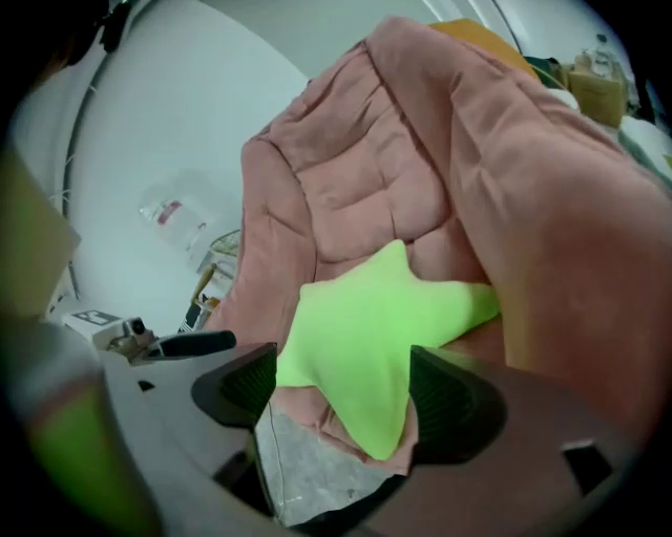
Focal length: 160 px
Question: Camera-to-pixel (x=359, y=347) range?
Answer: That's 173 mm.

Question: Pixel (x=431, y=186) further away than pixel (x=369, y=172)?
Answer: No

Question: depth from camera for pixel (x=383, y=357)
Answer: I'd say 162 mm.

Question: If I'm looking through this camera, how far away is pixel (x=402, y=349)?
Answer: Roughly 164 mm.

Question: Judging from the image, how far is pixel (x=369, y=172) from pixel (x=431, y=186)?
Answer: About 154 mm, straight-line.

